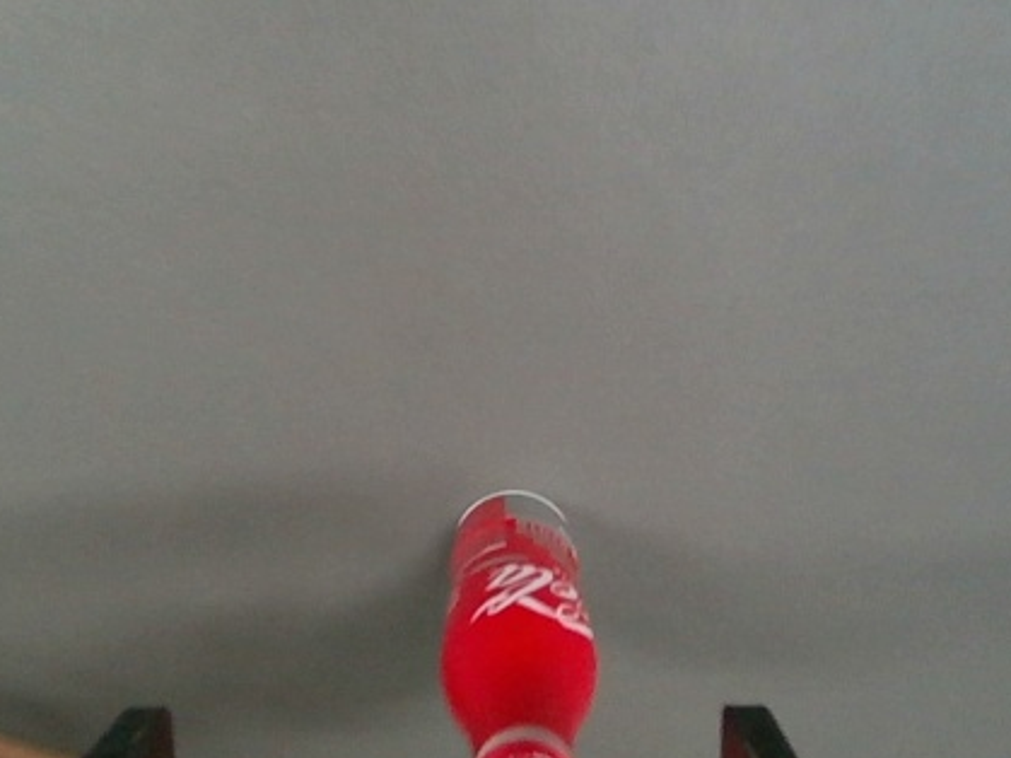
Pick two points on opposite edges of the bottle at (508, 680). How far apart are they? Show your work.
Actual span ~ 4.7 cm
Endpoints: (442, 680), (594, 680)
Span in the image = 594 - 442 = 152 px
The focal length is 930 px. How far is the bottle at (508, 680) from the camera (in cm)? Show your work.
Distance from the camera = focal length * actual span / span in the image = 930 * 4.7 / 152 = 28.8 cm
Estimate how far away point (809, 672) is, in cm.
43.0
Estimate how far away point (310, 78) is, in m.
0.37
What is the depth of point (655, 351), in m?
0.40
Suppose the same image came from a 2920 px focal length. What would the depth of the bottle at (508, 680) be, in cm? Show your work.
Distance from the camera = focal length * actual span / span in the image = 2920 * 4.7 / 152 = 90.3 cm
